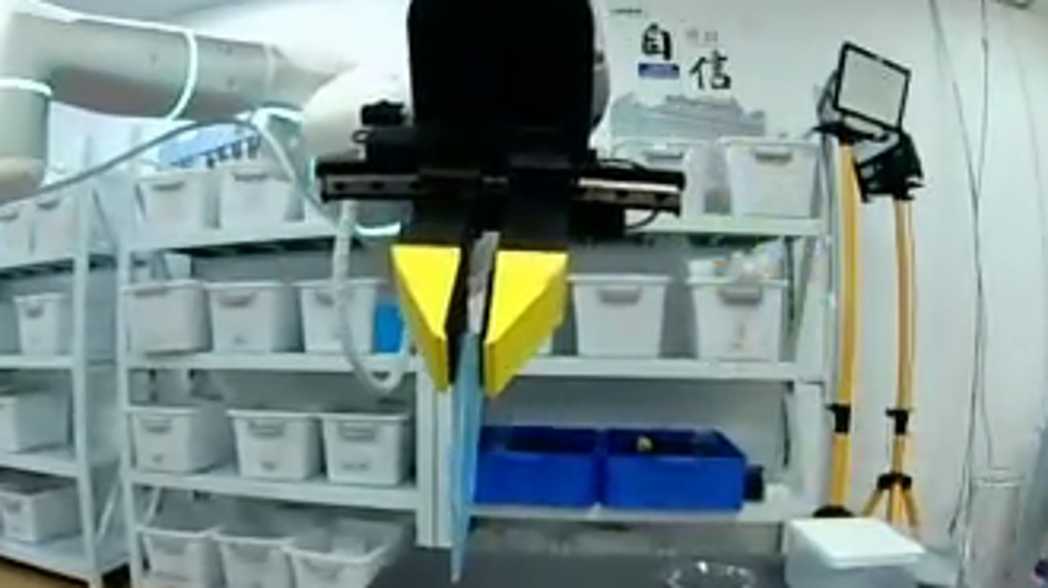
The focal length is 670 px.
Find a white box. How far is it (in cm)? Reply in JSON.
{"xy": [617, 309], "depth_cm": 185.1}
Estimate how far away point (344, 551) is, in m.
2.151
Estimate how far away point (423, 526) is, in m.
2.018
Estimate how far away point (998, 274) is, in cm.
203.2
